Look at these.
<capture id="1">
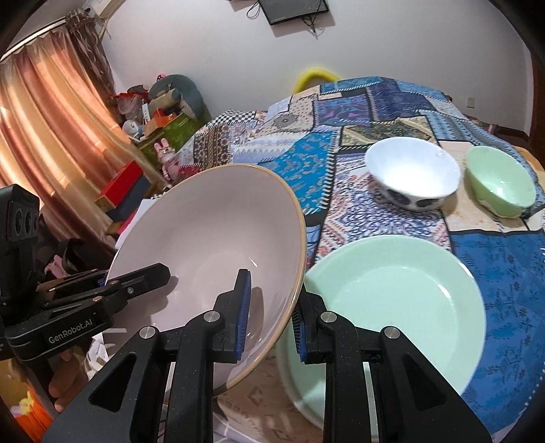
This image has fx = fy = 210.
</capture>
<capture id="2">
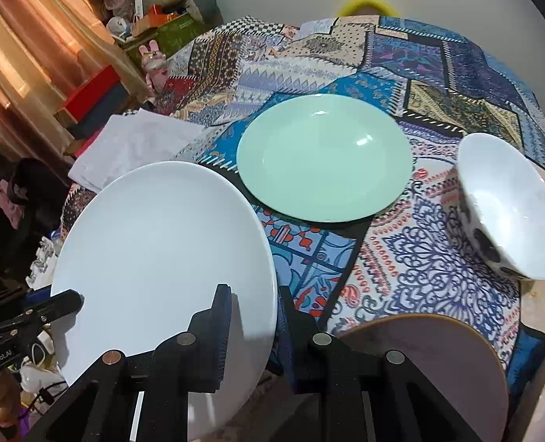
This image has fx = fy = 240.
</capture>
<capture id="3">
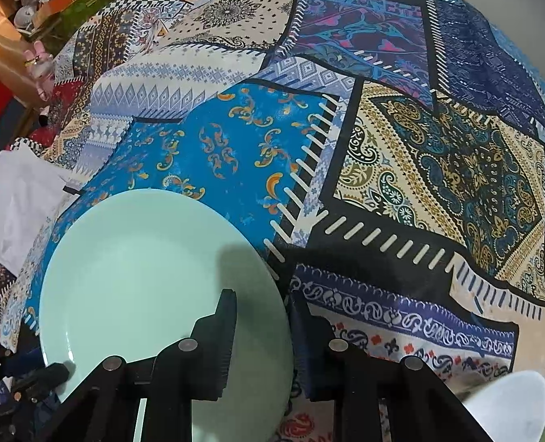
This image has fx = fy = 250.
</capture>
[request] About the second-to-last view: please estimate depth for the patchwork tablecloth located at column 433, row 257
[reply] 155 mm
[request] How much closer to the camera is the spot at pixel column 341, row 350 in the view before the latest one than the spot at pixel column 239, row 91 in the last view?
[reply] 97 mm
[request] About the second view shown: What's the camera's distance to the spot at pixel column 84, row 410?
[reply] 37 mm
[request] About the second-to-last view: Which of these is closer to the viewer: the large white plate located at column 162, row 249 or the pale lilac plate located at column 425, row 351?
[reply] the pale lilac plate
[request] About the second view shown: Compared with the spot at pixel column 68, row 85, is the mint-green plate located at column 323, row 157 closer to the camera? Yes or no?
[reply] yes
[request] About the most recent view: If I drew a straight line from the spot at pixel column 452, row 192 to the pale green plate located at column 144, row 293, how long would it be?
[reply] 205 mm
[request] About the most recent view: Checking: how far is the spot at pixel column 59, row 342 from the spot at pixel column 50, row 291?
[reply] 39 mm
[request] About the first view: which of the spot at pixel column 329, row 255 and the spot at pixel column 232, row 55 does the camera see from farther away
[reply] the spot at pixel column 232, row 55
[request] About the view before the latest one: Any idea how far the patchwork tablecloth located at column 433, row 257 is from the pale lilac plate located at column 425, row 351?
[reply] 72 mm
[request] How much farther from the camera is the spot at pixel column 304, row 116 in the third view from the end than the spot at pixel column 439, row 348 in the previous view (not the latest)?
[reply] 552 mm
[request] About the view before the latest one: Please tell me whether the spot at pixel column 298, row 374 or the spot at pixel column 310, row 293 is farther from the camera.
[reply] the spot at pixel column 310, row 293
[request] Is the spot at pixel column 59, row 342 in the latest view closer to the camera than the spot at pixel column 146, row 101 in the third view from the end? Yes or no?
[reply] yes
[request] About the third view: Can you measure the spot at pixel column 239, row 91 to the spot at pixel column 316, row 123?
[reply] 63 mm
